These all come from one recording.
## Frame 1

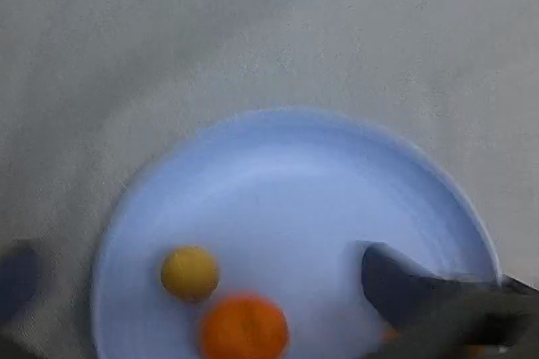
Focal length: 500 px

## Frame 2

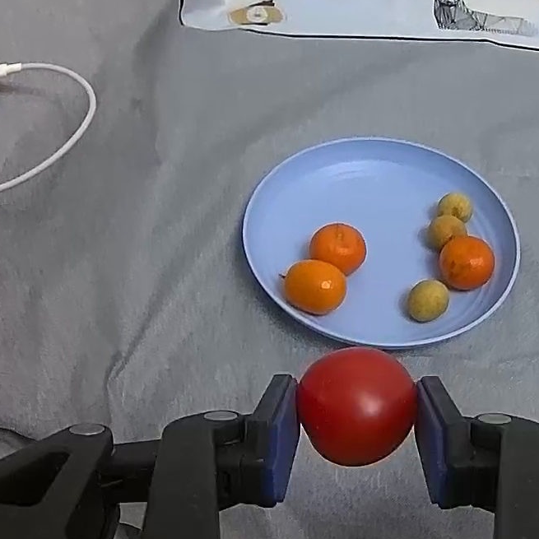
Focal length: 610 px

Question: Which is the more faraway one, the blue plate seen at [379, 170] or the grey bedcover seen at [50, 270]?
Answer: The blue plate

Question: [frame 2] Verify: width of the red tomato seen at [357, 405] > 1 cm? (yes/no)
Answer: Yes

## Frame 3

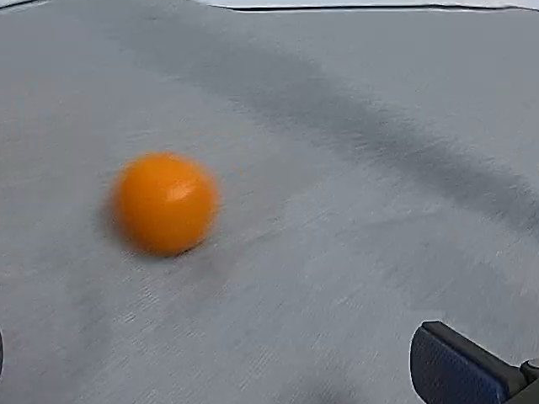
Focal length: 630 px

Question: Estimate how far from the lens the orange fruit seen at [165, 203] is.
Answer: Roughly 21.0 cm

